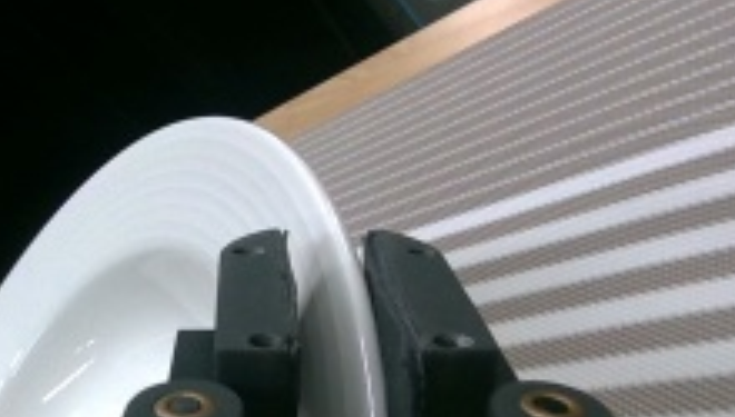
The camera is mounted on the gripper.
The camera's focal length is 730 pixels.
Say the depth of the point at (519, 101). Measure in inches. A rough figure will do. Answer in JSON. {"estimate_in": 15}
Which of the point at (489, 21) and the point at (155, 71) is at the greater distance from the camera? Answer in JSON. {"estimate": "point at (155, 71)"}
Which is farther away in this picture, the point at (669, 115) or the point at (302, 225)? Answer in JSON. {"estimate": "point at (669, 115)"}
Where along the depth axis is the point at (439, 151), counting from the camera? Measure in inches. A rough figure will do. Answer in JSON. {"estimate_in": 15}
How far is the point at (95, 215) from where the picture was taken? Measure in inches. A rough figure will do. Answer in JSON. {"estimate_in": 8}
How far would I have to move to get from the point at (669, 115) to the point at (302, 225) in a straight line? Measure in inches. A rough figure will do. Answer in JSON. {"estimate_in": 8}
